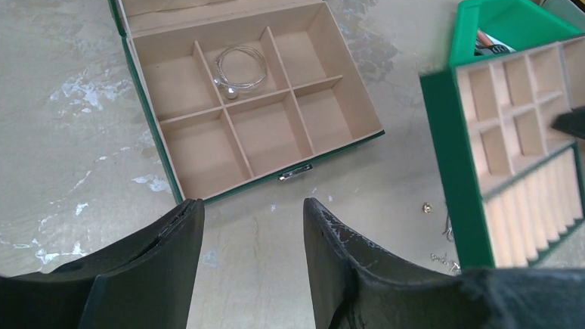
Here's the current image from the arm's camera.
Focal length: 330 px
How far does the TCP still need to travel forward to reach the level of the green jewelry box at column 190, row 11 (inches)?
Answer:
9.4 inches
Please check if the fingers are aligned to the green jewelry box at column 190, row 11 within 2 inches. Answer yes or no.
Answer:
no
